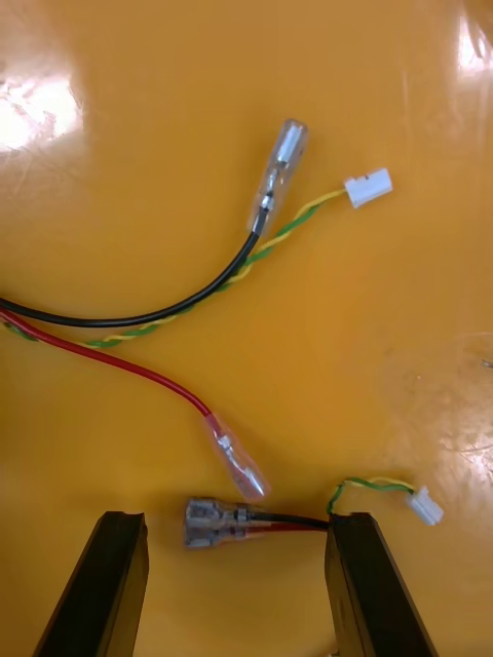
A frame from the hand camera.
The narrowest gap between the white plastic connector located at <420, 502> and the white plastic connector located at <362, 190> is 0.072 m.
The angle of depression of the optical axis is 71°.
